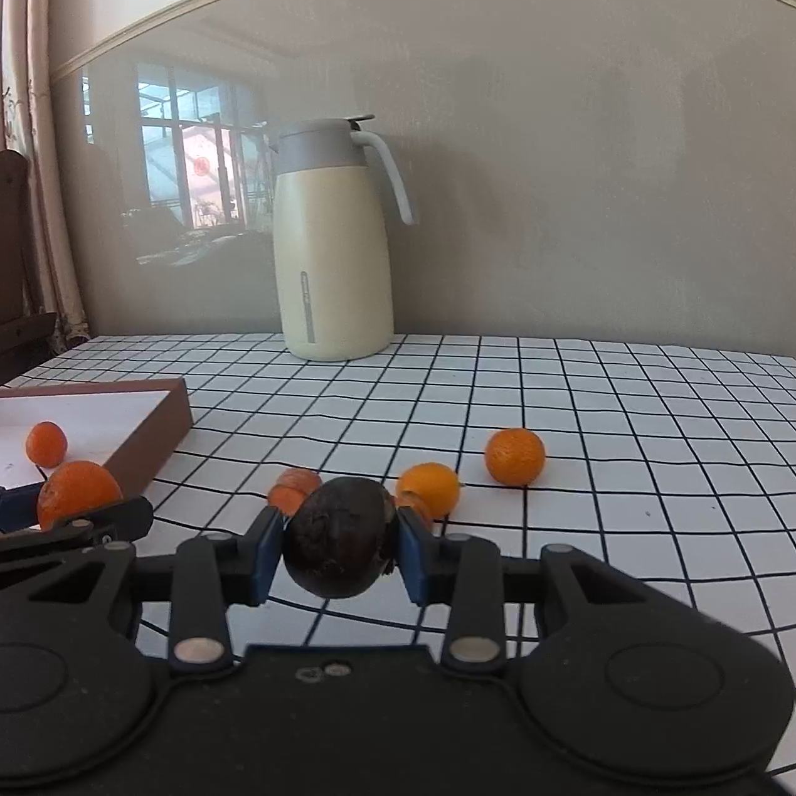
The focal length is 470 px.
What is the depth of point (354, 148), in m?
0.450
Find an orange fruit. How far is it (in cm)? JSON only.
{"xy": [515, 451], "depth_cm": 27.4}
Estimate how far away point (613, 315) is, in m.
0.517
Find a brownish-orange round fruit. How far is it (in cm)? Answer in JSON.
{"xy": [44, 443], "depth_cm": 33.9}
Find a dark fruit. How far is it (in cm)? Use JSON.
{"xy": [341, 536], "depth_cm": 12.5}
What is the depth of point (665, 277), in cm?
47.0
